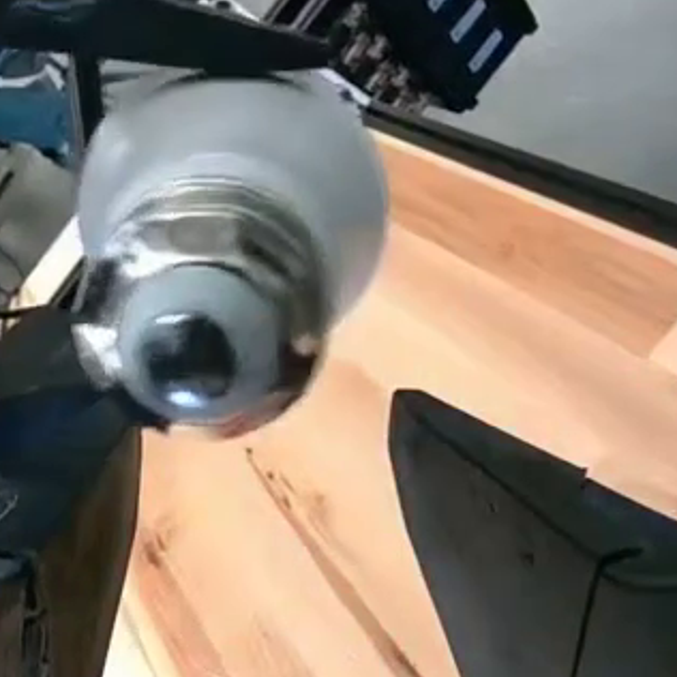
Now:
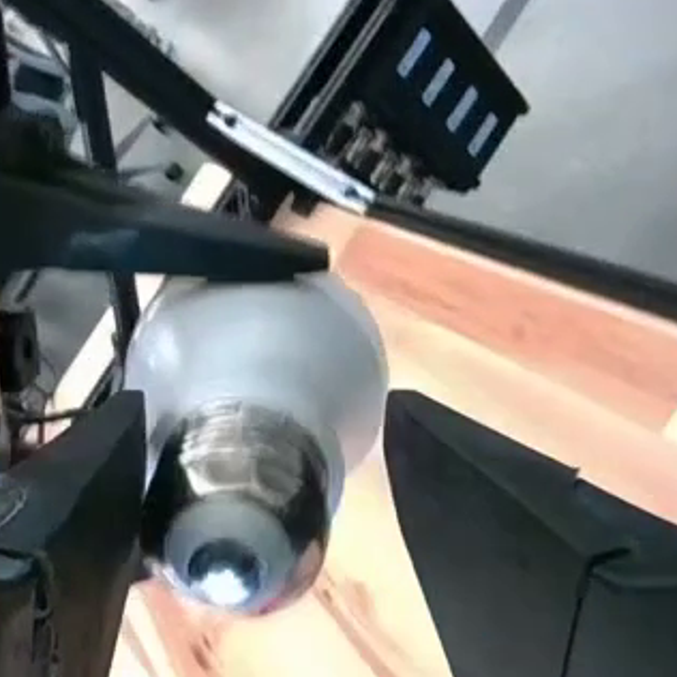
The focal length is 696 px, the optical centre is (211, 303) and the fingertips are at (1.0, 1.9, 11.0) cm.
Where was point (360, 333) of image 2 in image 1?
[358, 148]
